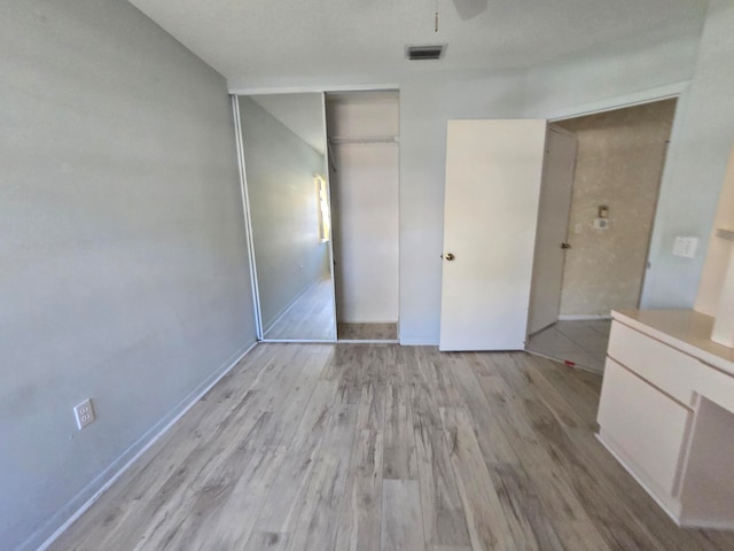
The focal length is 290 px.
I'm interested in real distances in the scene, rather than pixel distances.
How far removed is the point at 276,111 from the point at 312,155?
5.87 ft

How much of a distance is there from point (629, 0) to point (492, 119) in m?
0.96

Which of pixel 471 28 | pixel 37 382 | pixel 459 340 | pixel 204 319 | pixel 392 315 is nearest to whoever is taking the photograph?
pixel 37 382

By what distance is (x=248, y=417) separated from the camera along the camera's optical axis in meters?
2.05

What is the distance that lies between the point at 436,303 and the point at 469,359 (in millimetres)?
622

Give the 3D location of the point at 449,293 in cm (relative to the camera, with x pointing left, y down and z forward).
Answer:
(-78, 17, 279)

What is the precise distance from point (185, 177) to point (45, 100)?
0.85 meters

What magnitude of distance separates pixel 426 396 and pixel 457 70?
2.78 metres

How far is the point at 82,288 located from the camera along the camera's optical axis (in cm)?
142

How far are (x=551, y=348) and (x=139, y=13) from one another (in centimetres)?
410

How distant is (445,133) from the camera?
8.95ft

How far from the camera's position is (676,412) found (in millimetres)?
1297

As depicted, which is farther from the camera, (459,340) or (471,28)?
(459,340)

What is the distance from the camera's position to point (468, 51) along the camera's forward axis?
2.29 metres

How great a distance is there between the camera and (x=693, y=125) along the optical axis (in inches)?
69.7

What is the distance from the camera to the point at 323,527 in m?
1.32

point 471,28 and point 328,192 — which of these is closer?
point 471,28

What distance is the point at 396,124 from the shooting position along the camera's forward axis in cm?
335

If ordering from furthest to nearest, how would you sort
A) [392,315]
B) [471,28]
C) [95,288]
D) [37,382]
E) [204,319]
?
[392,315] > [204,319] > [471,28] > [95,288] > [37,382]

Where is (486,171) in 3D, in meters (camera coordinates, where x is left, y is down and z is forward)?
(-1.05, -0.91, 2.56)

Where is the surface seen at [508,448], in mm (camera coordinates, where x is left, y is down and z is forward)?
(-836, 1018, 1729)

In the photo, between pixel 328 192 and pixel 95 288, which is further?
pixel 328 192

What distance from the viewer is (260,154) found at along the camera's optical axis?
330 centimetres
